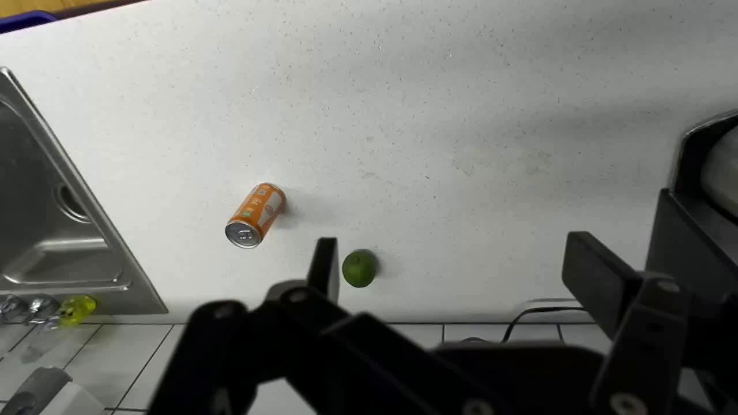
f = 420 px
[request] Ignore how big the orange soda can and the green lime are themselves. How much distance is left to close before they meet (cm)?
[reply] 13.4
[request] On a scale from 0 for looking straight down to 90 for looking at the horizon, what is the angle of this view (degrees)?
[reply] 36
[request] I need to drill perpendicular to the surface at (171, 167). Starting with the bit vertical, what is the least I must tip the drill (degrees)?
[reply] 0
